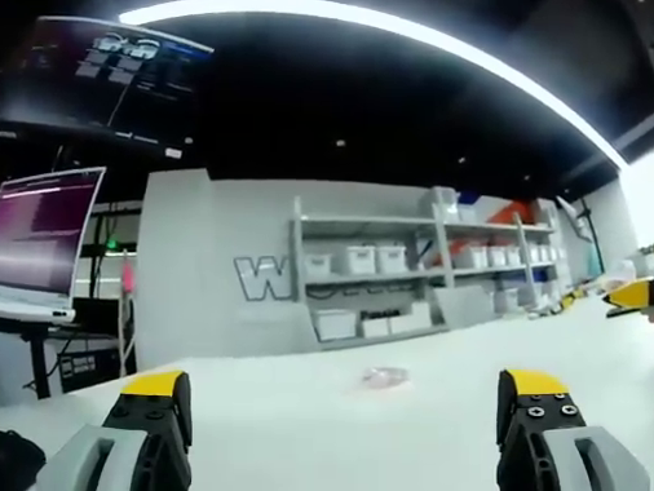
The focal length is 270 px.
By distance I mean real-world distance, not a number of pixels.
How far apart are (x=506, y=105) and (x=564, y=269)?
8.768ft

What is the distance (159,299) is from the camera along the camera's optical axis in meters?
2.392

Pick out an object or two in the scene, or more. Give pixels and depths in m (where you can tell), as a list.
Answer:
- monitor [38, 233]
- white table [312, 437]: 0.238 m
- small clear resealable bag [381, 375]

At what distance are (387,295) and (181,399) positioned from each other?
3.176 meters

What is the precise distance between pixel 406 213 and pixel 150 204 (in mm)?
3239

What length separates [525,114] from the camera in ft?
7.680

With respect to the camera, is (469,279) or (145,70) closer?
(145,70)

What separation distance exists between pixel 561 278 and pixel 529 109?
2.525 m

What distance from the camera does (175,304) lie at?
2.445 m

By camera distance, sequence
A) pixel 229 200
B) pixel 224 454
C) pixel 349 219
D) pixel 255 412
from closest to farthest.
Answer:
pixel 224 454
pixel 255 412
pixel 349 219
pixel 229 200

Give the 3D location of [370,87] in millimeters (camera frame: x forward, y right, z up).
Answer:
(2205, 378, 1460)

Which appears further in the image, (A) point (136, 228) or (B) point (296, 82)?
(A) point (136, 228)

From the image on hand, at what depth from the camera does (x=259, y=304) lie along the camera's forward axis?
277.6cm

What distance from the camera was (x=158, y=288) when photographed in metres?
2.414

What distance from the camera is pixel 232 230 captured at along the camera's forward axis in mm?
2911

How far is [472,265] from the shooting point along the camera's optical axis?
2.994 meters

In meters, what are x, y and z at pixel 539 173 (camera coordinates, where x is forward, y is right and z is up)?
(3.389, 3.451, 1.220)

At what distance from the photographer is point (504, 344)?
57.6 centimetres
